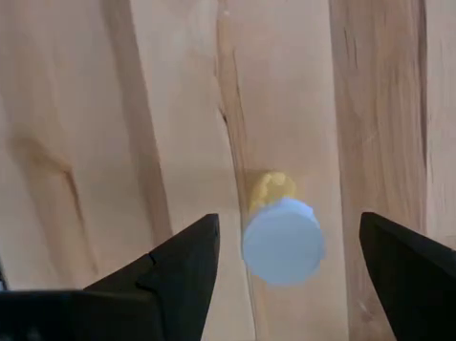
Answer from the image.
Measured left/right from the fingertips, the white cap located at 281,234 sits 6 mm left.
